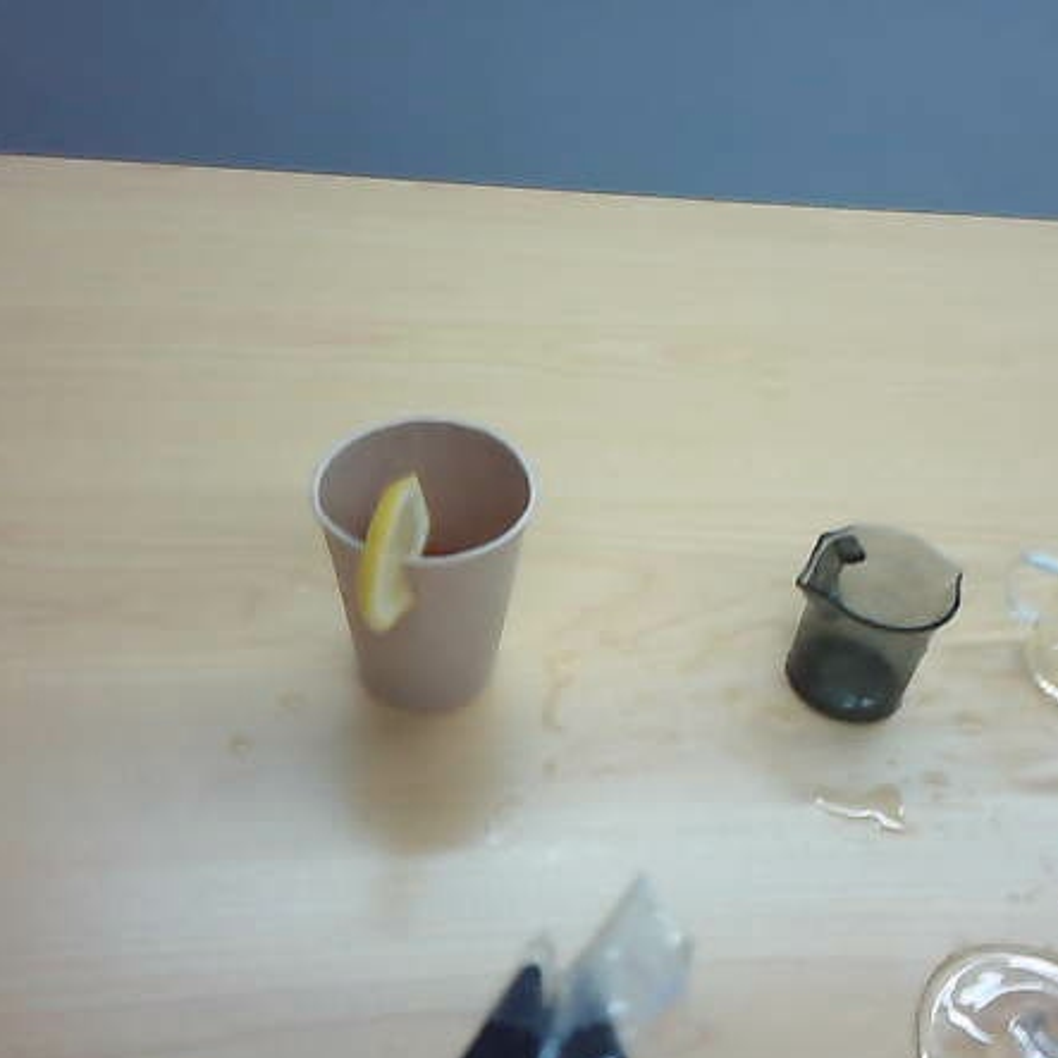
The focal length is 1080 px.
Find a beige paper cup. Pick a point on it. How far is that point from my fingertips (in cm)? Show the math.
Where the fingertips would meet: at (552, 1010), depth ≈ 9.5 cm
Beige paper cup: at (433, 662), depth ≈ 38.6 cm
Forward = object depth - fingertip depth = 38.6 - 9.5 = 29.1 cm
Right of the fingertips ≈ -7.1 cm
Down from the fingertips ≈ -0.7 cm
Straight-line distance = sqrt(forward^2 + right^2 + down^2) = sqrt(29.1^2 + (-7.1)^2 + (-0.7)^2) = 30.0 cm
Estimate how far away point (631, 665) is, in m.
0.45
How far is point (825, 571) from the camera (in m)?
0.45
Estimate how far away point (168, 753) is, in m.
0.38
